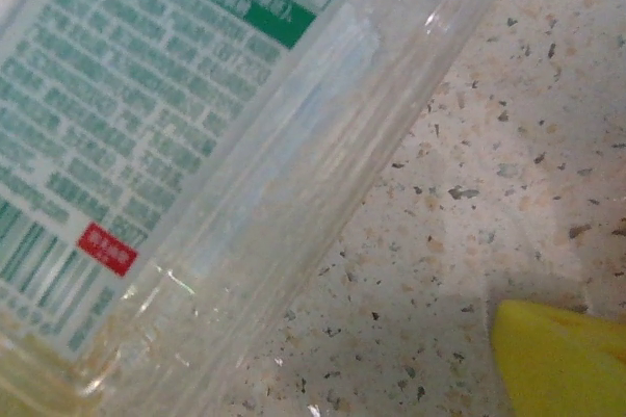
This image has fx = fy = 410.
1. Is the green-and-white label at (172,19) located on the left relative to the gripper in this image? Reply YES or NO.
YES.
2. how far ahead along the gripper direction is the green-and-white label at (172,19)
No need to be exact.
Around 5 cm.
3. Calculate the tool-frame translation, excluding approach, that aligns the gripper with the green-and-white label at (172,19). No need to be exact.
Left: 4 cm, up: 6 cm.
